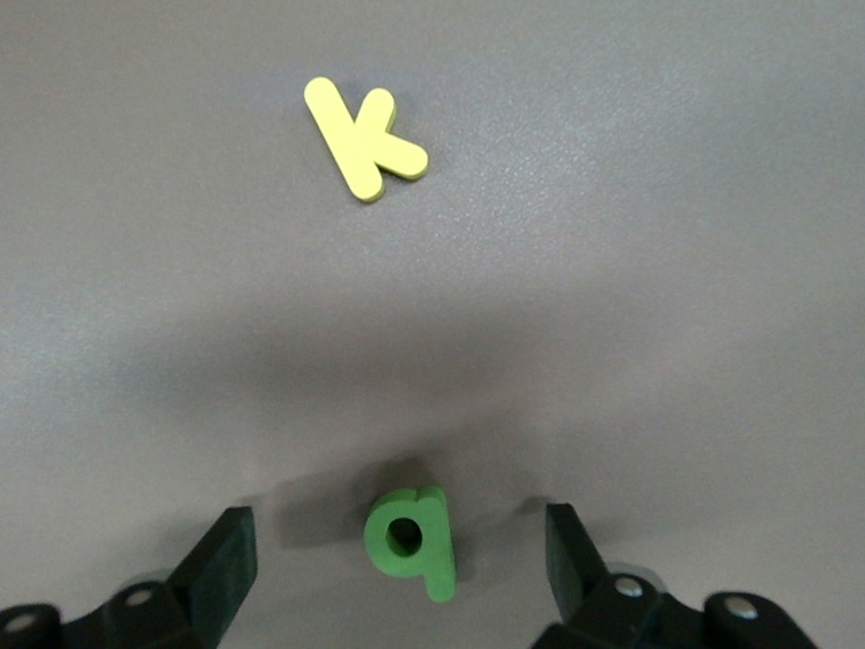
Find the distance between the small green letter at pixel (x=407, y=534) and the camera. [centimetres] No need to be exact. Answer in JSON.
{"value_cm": 16}

